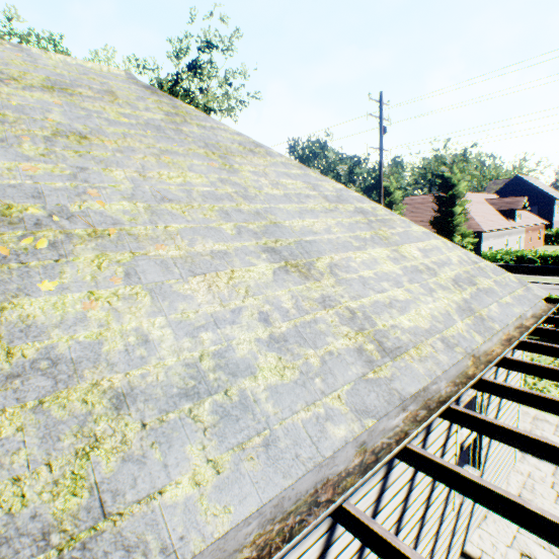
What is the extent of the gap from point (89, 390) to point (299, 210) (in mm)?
3440

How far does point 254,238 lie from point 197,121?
320 cm

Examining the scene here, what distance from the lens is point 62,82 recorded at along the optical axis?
4.60m

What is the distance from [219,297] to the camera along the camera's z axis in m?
2.75

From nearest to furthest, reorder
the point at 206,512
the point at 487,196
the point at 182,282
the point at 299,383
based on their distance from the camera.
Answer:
the point at 206,512, the point at 299,383, the point at 182,282, the point at 487,196

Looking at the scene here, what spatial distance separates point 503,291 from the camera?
208 inches

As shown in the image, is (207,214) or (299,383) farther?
(207,214)

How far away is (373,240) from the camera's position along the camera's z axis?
188 inches

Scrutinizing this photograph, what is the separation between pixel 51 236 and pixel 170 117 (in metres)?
3.50

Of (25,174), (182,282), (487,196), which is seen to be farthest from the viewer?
(487,196)

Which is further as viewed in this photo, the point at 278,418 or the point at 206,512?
the point at 278,418

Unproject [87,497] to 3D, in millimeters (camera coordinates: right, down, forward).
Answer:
(-893, 1016, 1504)

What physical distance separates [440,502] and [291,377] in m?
3.35

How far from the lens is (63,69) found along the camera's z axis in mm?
4945

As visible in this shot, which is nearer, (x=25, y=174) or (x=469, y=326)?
(x=25, y=174)

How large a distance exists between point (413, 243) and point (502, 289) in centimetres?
164

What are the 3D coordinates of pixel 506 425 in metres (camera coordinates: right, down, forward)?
(1.91, 1.23, 2.76)

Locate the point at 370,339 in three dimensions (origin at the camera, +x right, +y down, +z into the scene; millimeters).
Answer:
(868, 576, 3116)

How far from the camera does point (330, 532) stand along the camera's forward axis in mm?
2658

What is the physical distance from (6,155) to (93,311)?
2059mm

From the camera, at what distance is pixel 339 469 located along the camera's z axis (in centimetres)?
225

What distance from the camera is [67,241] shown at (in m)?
2.55

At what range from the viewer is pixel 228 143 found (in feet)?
17.6
